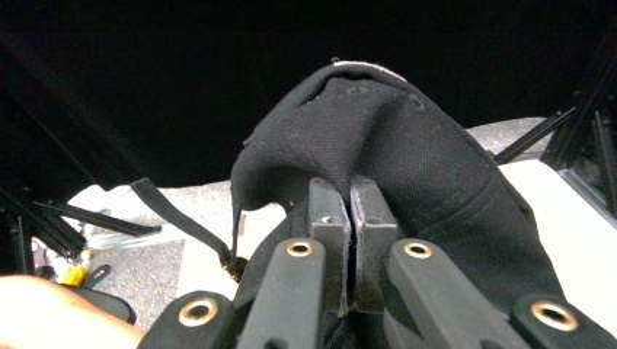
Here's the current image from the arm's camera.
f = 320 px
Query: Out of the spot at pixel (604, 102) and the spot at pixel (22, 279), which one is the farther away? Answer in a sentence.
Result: Between the spot at pixel (604, 102) and the spot at pixel (22, 279), the object deeper in the scene is the spot at pixel (604, 102).
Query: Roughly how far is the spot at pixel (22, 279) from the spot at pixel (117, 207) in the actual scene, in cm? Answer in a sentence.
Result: A straight line from the spot at pixel (22, 279) to the spot at pixel (117, 207) would be 119.2 centimeters long.
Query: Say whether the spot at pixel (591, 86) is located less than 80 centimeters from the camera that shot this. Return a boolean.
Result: false
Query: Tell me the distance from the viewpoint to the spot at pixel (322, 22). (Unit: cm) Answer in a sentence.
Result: Along the camera's viewing axis, the spot at pixel (322, 22) is 91.2 centimeters out.
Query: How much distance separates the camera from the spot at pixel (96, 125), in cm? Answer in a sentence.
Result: From the viewpoint of this photo, the spot at pixel (96, 125) is 110.1 centimeters away.
